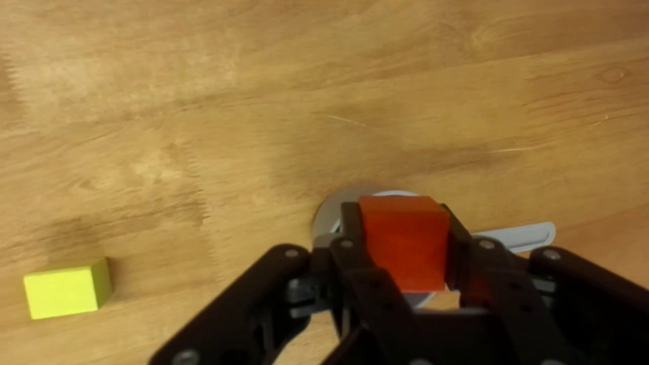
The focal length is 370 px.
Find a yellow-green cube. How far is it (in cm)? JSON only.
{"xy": [68, 289], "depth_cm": 21.4}
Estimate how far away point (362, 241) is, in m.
0.135
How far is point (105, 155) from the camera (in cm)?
23.1
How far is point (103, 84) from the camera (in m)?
0.222
